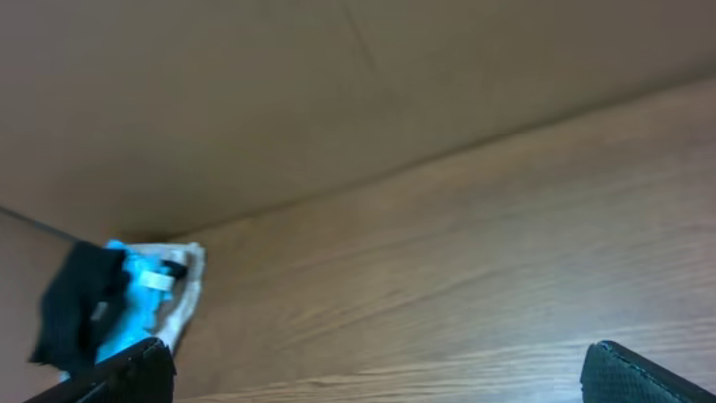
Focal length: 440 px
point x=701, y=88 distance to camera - 0.671 meters
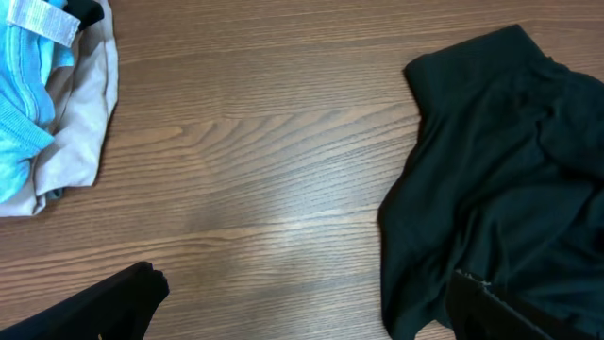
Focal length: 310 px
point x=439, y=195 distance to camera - 0.362 meters
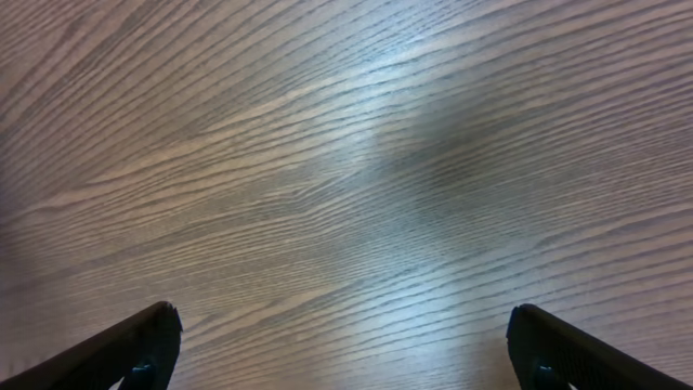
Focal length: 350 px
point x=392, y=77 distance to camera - 0.247 meters
